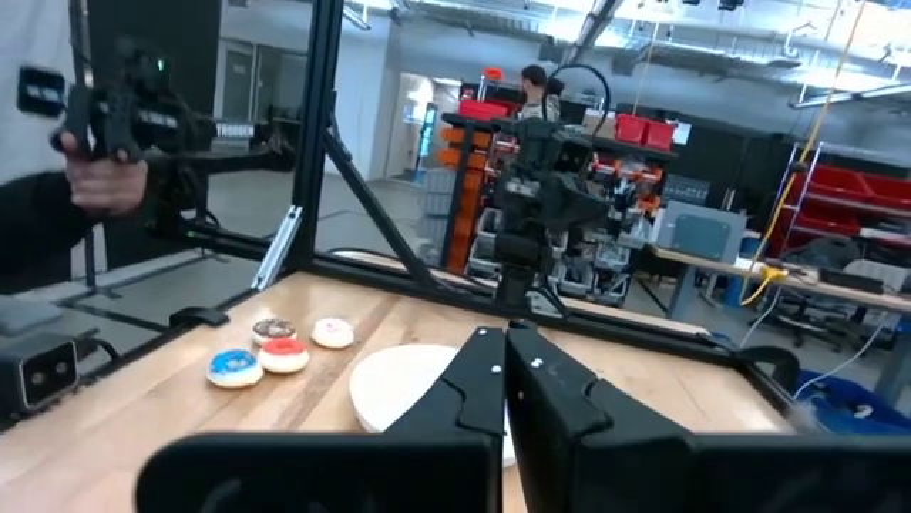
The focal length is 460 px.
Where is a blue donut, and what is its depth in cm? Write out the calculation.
Location: (235, 361)
Edge pixels: (211, 361), (256, 361)
Size in pixels = 256 − 211 = 45 px
Real size ≈ 4.0 cm
Distance = focal length × real size ÷ size in pixels = 460 × 4.0 ÷ 45 = 40.9 cm
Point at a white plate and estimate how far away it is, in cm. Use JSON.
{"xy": [393, 376], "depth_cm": 48.7}
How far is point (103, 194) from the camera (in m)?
0.457
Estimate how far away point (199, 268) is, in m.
2.988
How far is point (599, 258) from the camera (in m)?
2.240
